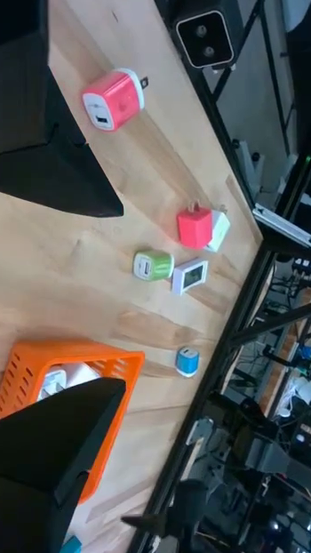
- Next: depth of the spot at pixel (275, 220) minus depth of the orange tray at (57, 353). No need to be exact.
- 31 centimetres
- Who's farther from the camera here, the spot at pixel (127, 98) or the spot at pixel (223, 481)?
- The spot at pixel (223, 481)
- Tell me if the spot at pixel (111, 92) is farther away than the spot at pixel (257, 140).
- No
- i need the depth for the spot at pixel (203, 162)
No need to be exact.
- 35 centimetres
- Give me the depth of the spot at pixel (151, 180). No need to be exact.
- 30 centimetres
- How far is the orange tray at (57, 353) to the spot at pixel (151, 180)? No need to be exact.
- 19 centimetres
